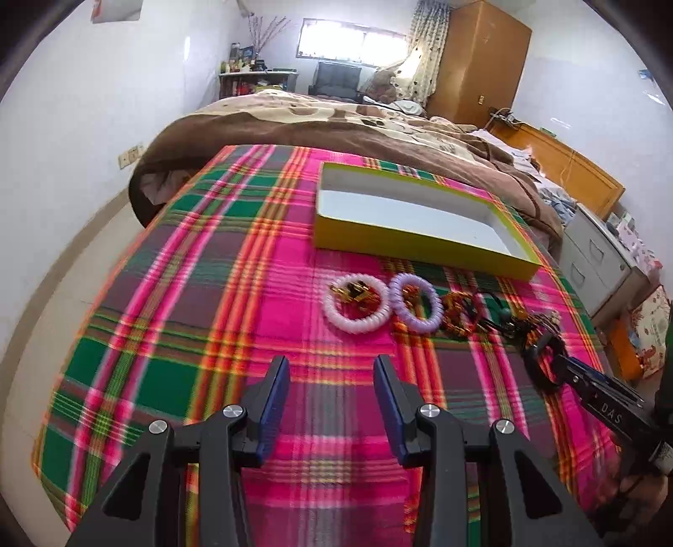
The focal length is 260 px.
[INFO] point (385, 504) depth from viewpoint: 103 millimeters.
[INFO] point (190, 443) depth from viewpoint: 62 millimeters.
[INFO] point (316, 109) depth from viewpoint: 894 millimeters.
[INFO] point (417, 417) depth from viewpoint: 75 millimeters.
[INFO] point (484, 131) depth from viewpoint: 1541 millimeters.
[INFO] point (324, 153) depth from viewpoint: 421 millimeters.
